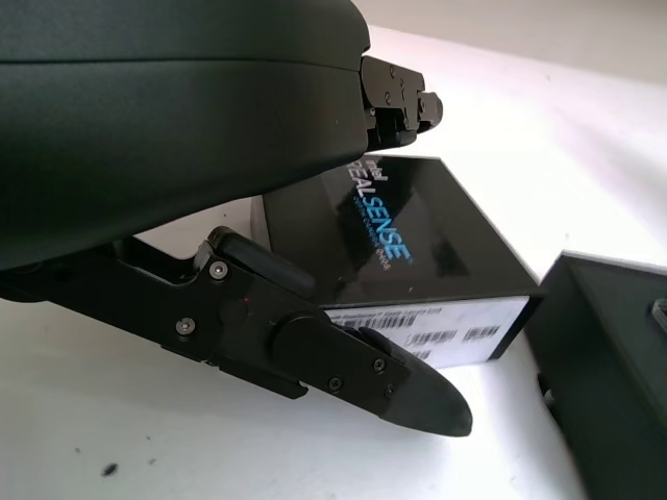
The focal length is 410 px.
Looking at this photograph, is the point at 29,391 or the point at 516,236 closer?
the point at 29,391

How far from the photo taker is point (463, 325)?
0.128 meters

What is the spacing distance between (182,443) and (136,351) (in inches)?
1.36

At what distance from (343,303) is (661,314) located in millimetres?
101

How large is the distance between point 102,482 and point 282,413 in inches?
1.97

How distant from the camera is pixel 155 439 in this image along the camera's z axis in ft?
0.374

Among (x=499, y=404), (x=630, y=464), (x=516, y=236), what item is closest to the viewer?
(x=630, y=464)

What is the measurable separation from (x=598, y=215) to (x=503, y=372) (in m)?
0.136

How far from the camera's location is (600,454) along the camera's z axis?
117 mm

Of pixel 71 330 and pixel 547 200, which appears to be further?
pixel 547 200

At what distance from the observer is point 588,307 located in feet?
0.422

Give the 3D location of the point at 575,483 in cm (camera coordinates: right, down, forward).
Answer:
(7.5, 7.4, 12.6)

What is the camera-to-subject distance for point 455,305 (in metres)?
0.120

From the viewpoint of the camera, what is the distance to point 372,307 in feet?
0.365

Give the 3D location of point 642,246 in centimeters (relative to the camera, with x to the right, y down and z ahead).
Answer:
(16.6, 0.0, 21.8)

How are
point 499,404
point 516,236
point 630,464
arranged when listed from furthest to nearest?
point 516,236 → point 499,404 → point 630,464

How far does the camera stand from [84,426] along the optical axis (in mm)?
113

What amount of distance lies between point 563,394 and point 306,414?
85 mm

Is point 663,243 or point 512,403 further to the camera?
point 663,243

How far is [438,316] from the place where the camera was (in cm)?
12.1

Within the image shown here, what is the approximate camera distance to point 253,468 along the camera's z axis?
0.372 ft

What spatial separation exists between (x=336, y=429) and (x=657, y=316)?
10.5 centimetres

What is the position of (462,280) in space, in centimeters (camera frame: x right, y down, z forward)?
(3.9, 1.0, 12.4)
